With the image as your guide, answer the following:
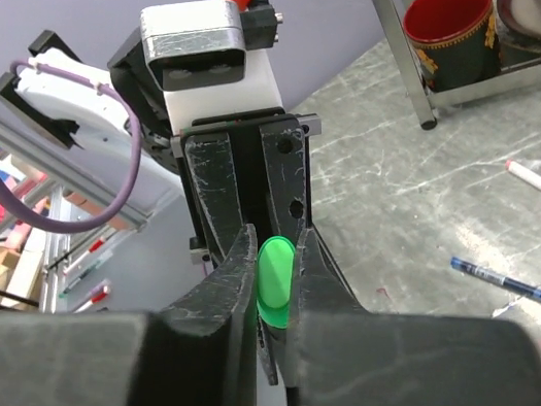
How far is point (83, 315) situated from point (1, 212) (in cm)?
142.6

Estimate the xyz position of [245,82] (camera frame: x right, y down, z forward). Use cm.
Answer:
(-1.3, -6.2, 20.7)

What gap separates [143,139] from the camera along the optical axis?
1.126ft

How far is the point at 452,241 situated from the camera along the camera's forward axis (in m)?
0.456

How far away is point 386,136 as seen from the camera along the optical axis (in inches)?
23.51

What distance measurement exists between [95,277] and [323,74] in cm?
59.7

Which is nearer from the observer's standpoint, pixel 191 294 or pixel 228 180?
pixel 191 294

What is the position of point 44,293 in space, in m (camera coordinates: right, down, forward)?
(-0.481, 0.192, 0.895)

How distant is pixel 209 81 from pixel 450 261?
0.360 m

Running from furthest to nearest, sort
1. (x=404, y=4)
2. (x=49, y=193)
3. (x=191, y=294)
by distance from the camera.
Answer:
1. (x=49, y=193)
2. (x=404, y=4)
3. (x=191, y=294)

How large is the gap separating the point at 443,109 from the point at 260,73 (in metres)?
0.443

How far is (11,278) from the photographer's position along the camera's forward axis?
2.190m

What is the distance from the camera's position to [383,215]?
0.528 meters

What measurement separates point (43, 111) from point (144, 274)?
0.368 m

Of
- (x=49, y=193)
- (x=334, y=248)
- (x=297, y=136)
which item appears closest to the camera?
(x=297, y=136)

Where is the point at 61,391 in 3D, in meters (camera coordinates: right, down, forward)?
(-0.016, 0.014, 0.031)

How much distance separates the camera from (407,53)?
0.470 metres

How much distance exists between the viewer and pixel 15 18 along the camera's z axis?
0.573m

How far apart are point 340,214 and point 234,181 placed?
388 millimetres

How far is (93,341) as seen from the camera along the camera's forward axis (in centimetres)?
3.3

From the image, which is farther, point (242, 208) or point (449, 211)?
point (449, 211)

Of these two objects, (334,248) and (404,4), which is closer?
(334,248)

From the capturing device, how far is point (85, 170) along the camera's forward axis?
74.6 cm
